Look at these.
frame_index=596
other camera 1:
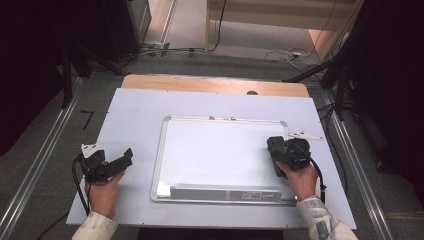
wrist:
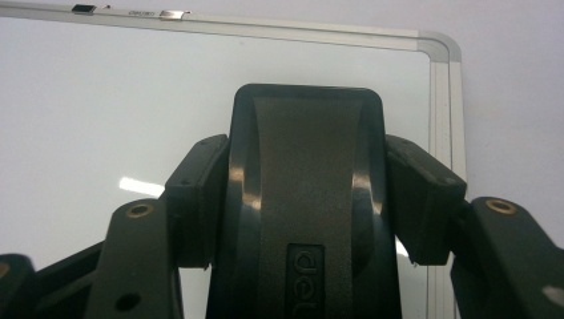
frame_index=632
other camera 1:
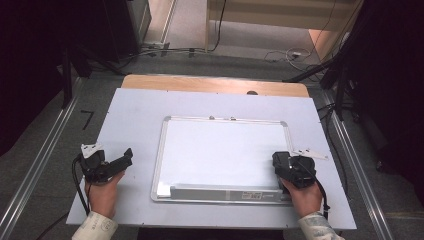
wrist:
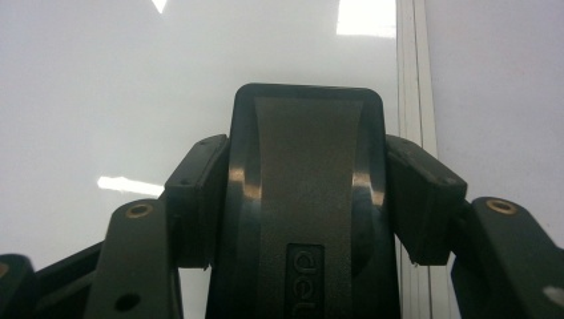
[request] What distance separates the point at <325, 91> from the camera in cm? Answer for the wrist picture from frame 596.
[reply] 8.9
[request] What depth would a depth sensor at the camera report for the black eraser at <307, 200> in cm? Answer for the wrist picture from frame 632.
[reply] 7.5
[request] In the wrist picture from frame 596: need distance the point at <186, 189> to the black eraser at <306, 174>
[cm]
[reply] 3.1
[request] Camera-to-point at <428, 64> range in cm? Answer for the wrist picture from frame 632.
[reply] 16.1
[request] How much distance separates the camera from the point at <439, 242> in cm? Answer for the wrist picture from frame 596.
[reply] 7.3
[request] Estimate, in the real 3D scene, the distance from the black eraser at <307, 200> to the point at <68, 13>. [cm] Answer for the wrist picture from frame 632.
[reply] 23.0
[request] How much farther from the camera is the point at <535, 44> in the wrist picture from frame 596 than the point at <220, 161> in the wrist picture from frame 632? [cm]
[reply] 10.8
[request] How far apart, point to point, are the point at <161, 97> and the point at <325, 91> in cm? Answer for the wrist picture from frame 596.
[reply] 13.5
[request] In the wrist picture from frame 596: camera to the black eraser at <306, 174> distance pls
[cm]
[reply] 7.8
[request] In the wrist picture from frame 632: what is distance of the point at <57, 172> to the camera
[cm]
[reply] 14.9
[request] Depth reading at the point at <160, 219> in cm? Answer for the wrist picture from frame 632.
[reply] 6.3
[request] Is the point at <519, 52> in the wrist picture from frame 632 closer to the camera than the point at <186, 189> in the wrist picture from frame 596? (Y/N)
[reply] N
